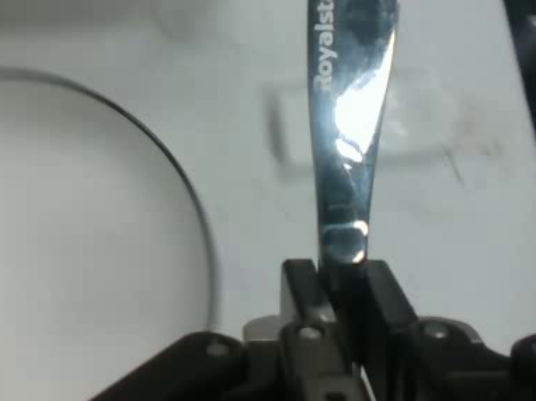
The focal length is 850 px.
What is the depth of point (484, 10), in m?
0.381
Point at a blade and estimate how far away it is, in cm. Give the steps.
Position in the image: (352, 28)
Edge pixels: (309, 40), (394, 41)
Span in the image = √((394 − 309)² + (41 − 40)²) = 85 px
True span ≈ 1.7 cm
Distance from the camera = focal length × true span / span in the image = 850 × 1.7 / 85 = 17.0 cm
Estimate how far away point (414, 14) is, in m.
0.382
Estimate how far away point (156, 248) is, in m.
0.380
